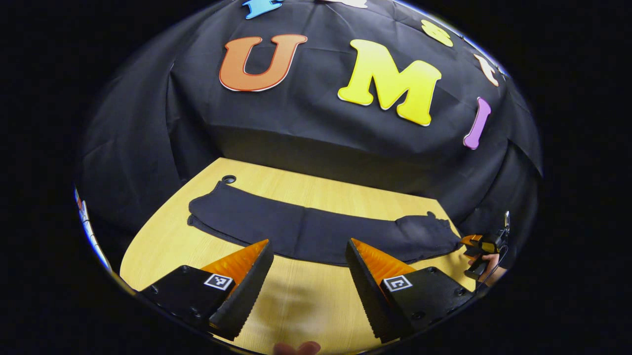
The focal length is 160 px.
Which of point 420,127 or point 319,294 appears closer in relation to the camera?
point 319,294

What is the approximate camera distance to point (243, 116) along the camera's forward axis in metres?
0.454

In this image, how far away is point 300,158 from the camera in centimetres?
55.6

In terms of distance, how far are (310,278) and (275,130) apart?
47.9 centimetres

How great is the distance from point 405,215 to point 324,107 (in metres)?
0.508

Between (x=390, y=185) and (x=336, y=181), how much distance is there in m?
0.232

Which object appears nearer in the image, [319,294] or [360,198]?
[319,294]

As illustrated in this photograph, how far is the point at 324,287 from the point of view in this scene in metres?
0.253

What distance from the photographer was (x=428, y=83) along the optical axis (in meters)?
0.310

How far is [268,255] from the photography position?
126 mm

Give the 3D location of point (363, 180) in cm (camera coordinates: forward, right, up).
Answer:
(60.9, 19.0, 0.2)

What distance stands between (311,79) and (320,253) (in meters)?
0.528

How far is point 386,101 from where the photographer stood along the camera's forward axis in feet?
1.250

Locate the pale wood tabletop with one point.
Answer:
(305, 305)

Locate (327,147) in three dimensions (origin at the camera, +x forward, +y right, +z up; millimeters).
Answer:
(504, 40, 122)

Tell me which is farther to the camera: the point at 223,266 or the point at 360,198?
the point at 360,198

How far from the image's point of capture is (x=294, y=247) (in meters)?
0.332

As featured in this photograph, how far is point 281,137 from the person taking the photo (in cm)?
49.5
